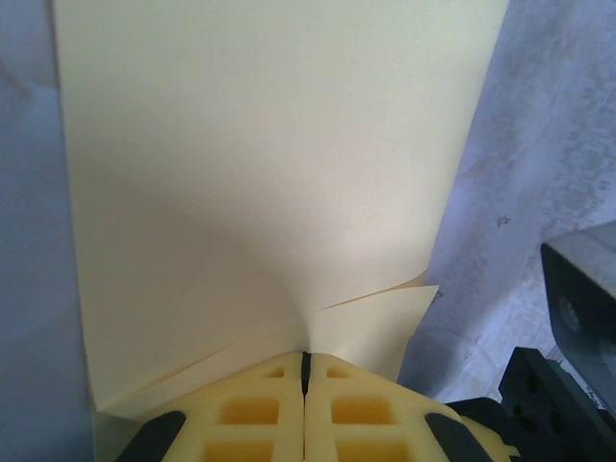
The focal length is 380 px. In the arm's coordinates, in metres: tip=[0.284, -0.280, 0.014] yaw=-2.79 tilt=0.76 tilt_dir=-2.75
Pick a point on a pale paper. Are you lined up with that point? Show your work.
Pale paper: pixel (367, 331)
Spot straight below the gripper: (298, 367)
Gap right in the image ~ 0.027 m
Gap up in the image ~ -0.002 m
Image right, in the arm's axes = (cos(yaw), sin(yaw)) = (cos(-2.79), sin(-2.79)) = (-0.939, -0.344)
Image up, in the arm's axes = (-sin(yaw), cos(yaw)) = (0.344, -0.939)
Move = gap right * image right + gap up * image up = 0.027 * (-0.939, -0.344) + (-0.002) * (0.344, -0.939) = (-0.026, -0.007) m
Goal = tip + move = (0.284, -0.280) + (-0.026, -0.007) = (0.258, -0.287) m
Length of the move = sqrt((-0.026)**2 + (-0.007)**2) = 0.027 m
Lined up (within 0.02 m)? 0.027 >= 0.02, so no
